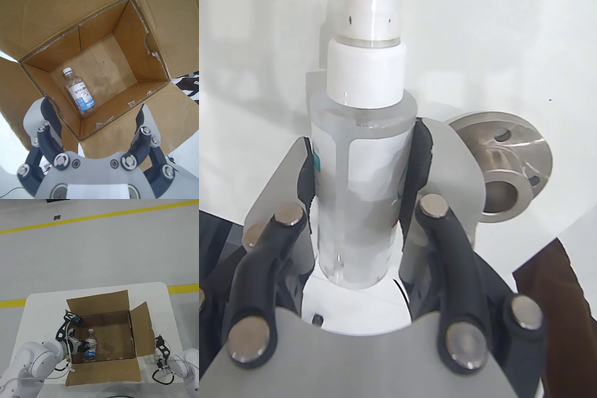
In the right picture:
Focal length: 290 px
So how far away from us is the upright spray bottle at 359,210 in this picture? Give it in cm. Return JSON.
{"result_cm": 11.2}
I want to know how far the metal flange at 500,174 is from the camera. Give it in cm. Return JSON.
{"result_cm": 12.1}
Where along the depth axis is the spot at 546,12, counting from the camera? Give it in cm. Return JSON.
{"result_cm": 9.5}
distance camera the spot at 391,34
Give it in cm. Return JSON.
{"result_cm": 8.3}
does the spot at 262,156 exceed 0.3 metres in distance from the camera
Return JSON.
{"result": false}
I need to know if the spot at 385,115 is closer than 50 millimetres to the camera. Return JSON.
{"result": false}
